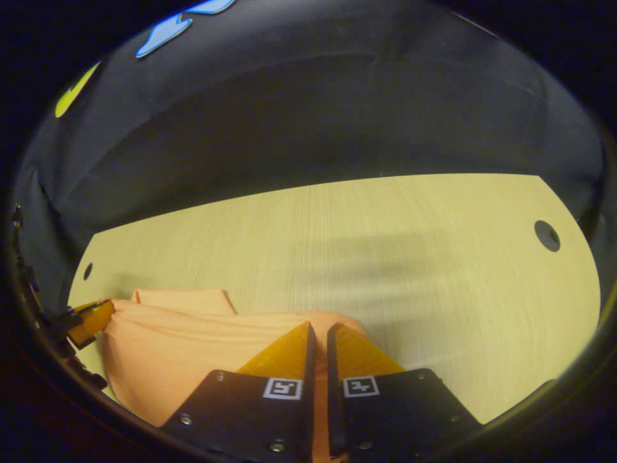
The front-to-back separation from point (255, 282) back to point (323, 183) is 10 cm.
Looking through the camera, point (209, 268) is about 25 cm away.
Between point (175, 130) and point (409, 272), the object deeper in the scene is point (175, 130).
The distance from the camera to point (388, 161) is 27 cm.
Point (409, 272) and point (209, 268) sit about 25 cm from each other.
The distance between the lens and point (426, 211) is 24 cm.
